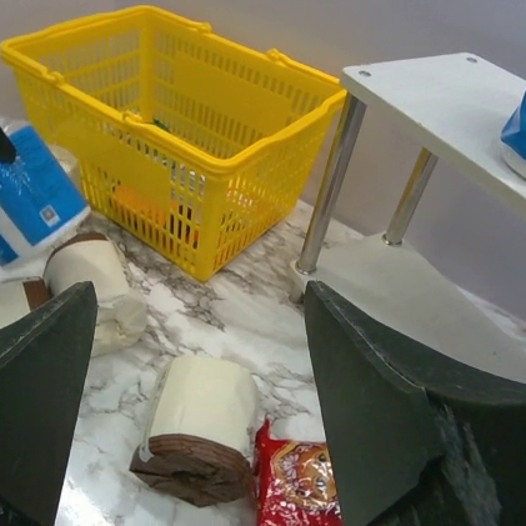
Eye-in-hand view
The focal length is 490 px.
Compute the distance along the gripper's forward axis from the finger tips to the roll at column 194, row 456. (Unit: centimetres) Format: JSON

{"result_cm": 4.4}

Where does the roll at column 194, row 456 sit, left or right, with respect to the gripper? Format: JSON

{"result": "left"}

